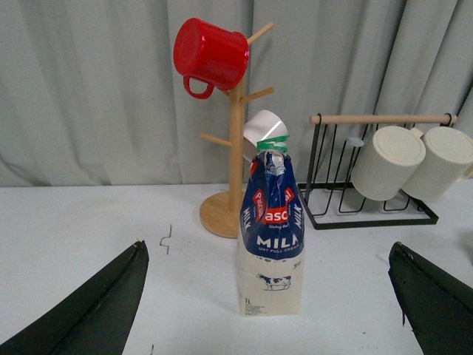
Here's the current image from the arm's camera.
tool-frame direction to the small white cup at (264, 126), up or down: down
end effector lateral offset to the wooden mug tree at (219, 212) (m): left 0.039
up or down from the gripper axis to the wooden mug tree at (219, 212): down
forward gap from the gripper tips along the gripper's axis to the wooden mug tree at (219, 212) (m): 0.344
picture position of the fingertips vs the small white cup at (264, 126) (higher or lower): lower
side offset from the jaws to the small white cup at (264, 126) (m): right 0.037
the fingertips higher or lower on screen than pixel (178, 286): higher
